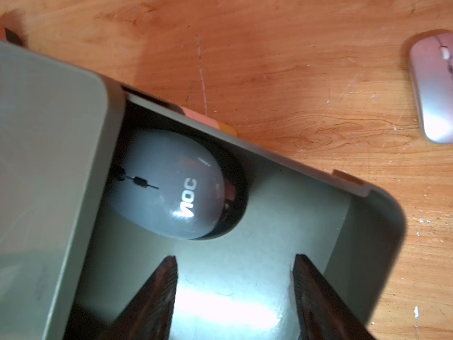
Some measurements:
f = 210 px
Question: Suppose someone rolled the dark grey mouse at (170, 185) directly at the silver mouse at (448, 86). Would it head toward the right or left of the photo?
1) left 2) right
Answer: 2

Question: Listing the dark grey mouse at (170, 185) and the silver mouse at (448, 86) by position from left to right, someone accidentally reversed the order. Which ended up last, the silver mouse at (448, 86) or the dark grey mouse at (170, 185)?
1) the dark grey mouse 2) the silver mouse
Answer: 1

